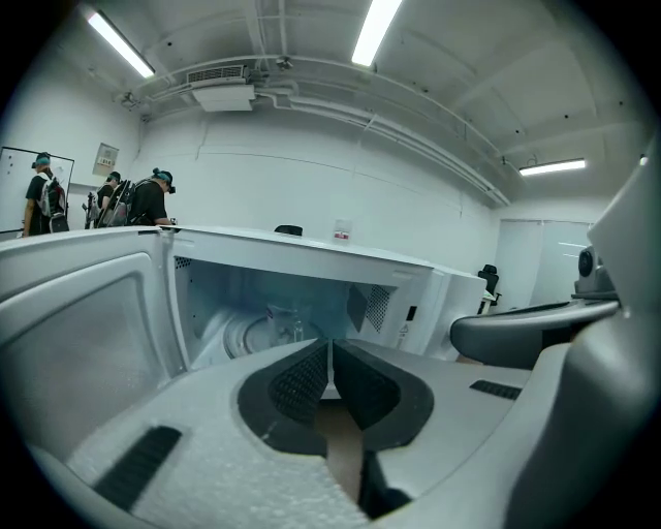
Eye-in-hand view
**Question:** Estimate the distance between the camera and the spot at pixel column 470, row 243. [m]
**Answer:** 2.74

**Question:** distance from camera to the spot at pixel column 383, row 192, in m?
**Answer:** 2.34

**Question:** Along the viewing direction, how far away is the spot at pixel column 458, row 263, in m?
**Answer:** 2.75

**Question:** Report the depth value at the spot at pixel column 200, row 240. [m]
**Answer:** 0.14

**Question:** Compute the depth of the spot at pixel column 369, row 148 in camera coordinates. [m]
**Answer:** 2.20

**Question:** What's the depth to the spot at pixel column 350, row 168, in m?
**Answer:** 2.21

